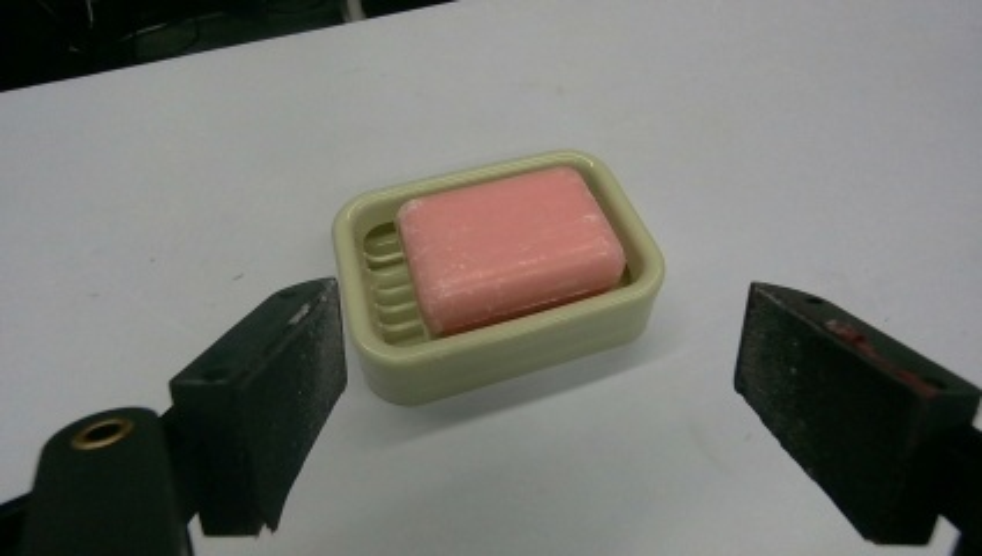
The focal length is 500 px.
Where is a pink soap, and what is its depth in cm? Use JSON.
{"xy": [510, 246], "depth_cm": 18.1}
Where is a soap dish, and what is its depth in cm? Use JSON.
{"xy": [499, 348], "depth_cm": 18.0}
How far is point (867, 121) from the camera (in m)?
0.29
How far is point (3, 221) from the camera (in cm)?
24.4
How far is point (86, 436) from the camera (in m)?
0.06
